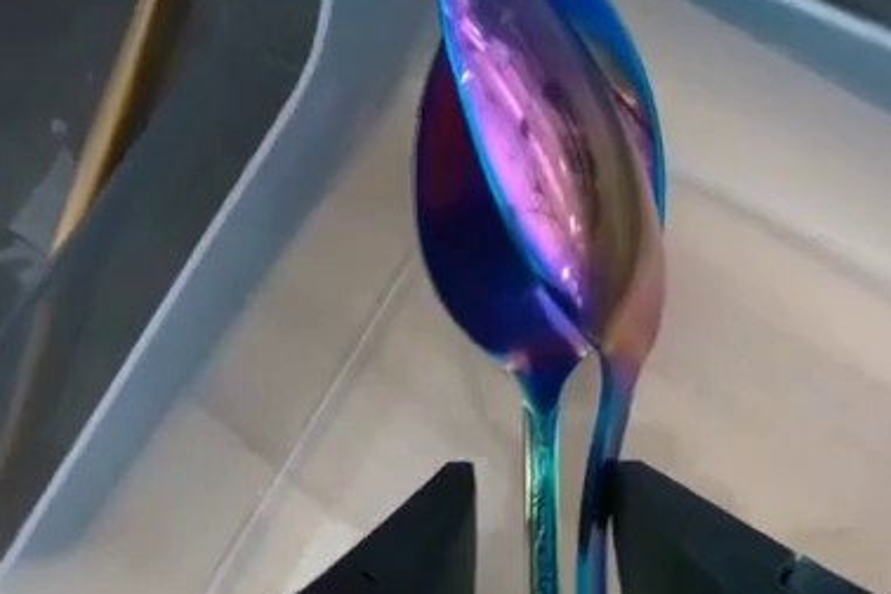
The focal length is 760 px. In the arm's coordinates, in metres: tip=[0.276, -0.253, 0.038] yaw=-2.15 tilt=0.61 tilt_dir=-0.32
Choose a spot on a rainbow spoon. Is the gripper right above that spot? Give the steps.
Rainbow spoon: at (545, 213)
Going straight down, the gripper lands at: (562, 493)
Gap right in the picture: about 0.001 m
Gap up in the picture: about 0.034 m
Picture right, in the arm's axes = (cos(yaw), sin(yaw)) = (cos(-2.15), sin(-2.15)) = (-0.547, -0.837)
Picture up, in the arm's axes = (-sin(yaw), cos(yaw)) = (0.837, -0.547)
Move = gap right * picture right + gap up * picture up = 0.001 * (-0.547, -0.837) + 0.034 * (0.837, -0.547) = (0.028, -0.019) m
New position = tip + move = (0.276, -0.253) + (0.028, -0.019) = (0.304, -0.272) m
Distance to move = sqrt(0.028^2 + (-0.019)^2) = 0.034 m
Lined up (within 0.02 m)? 0.034 >= 0.02, so no
